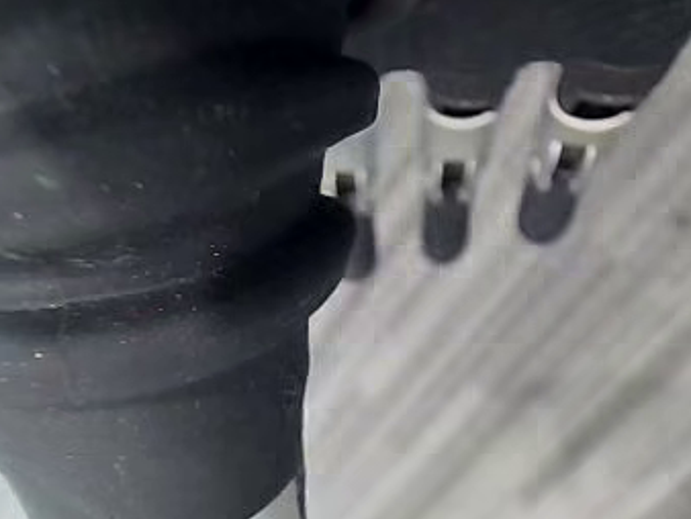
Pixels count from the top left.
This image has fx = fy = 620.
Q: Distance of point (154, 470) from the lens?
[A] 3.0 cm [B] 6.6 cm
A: B
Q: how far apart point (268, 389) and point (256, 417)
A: 0.4 cm
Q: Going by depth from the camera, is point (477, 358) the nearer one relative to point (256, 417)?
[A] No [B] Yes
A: A
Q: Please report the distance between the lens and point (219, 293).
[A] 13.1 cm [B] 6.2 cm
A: B
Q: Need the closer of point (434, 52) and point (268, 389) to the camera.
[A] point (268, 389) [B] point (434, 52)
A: A
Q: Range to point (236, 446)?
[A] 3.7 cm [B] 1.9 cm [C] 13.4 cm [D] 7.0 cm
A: D
